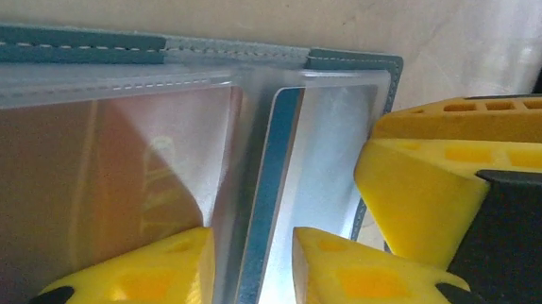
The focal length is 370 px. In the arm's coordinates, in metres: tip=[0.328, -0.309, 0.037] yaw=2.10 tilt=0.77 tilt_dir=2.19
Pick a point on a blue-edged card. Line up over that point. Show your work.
Blue-edged card: pixel (268, 191)
Spot straight below the gripper: (228, 229)
Offset right in the picture ~ 0.014 m
Offset up in the picture ~ 0.004 m
Picture right, in the arm's axes = (cos(yaw), sin(yaw)) = (cos(2.10), sin(2.10)) = (-0.505, 0.863)
Picture up, in the arm's axes = (-sin(yaw), cos(yaw)) = (-0.863, -0.505)
Move = offset right * picture right + offset up * picture up = 0.014 * (-0.505, 0.863) + 0.004 * (-0.863, -0.505) = (-0.011, 0.010) m
Goal = tip + move = (0.328, -0.309) + (-0.011, 0.010) = (0.317, -0.299) m
Length of the move = sqrt((-0.011)**2 + 0.010**2) = 0.015 m
Lined up before moving (within 0.02 m)? 0.015 < 0.02, so yes
